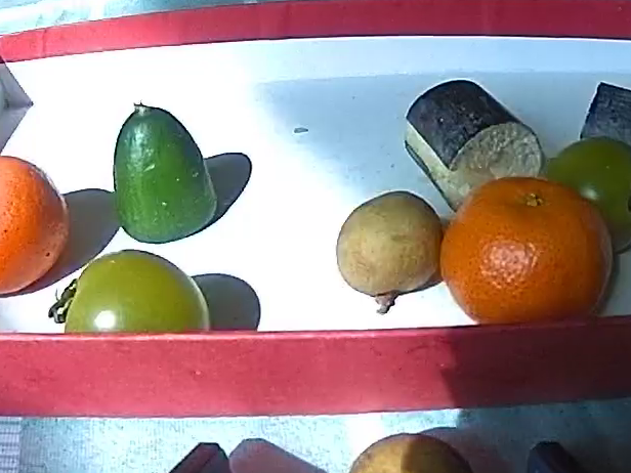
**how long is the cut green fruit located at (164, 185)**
42 mm

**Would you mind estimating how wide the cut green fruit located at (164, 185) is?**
29 mm

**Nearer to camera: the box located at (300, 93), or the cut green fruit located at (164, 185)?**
the cut green fruit

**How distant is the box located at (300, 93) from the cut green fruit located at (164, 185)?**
100 mm

